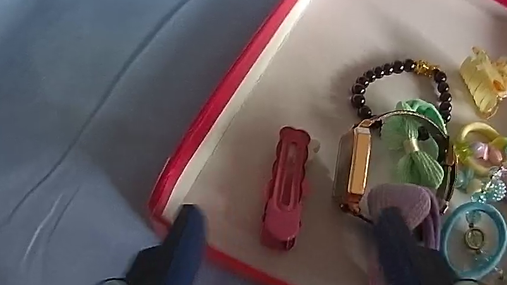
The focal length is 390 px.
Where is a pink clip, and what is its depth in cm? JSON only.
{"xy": [284, 191], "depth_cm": 16.1}
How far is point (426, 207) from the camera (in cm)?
14.9
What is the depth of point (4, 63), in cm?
19.7
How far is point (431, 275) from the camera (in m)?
0.08
